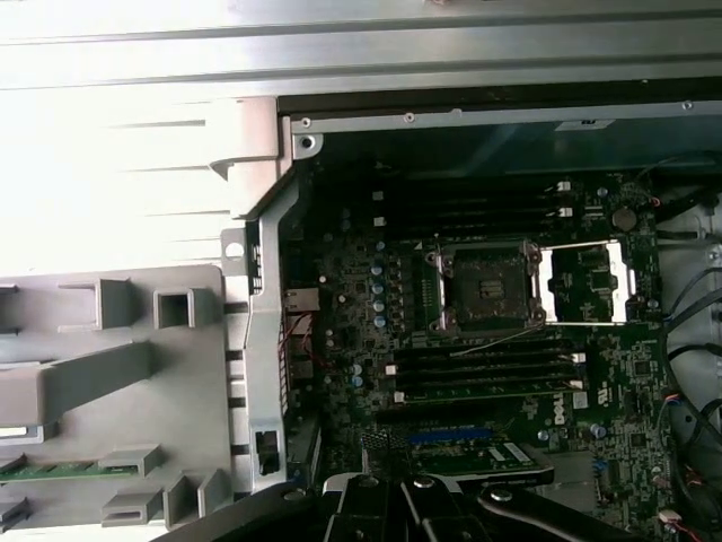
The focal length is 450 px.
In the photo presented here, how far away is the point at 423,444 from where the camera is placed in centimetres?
34.4

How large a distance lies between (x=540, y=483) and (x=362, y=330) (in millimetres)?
164

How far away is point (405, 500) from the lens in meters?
0.108

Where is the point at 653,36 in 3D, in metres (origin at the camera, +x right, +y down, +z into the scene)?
(0.260, -0.210, 0.390)

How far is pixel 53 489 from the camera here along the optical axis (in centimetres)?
36.6

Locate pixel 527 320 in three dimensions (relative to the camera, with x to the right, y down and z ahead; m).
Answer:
(0.136, 0.036, 0.361)

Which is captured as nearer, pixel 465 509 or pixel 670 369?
pixel 465 509

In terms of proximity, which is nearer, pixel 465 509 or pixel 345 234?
pixel 465 509

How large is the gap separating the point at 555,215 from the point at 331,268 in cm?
18.6

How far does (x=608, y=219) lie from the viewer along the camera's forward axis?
36.7cm

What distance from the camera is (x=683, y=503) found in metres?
0.359

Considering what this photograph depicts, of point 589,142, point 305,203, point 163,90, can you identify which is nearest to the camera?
point 305,203

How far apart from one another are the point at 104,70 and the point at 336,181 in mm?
231

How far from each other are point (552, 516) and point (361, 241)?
28.0 centimetres

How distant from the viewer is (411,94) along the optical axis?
21.5cm

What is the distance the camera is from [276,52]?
386 mm

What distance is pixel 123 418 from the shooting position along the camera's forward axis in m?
0.369

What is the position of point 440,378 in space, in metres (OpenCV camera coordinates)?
(0.065, 0.082, 0.357)

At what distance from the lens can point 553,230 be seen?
1.192ft

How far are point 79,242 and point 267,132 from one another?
261mm

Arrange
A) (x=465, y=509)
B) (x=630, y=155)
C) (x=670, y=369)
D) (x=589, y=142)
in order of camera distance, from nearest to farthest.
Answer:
(x=465, y=509), (x=589, y=142), (x=630, y=155), (x=670, y=369)

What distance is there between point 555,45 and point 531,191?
0.139m
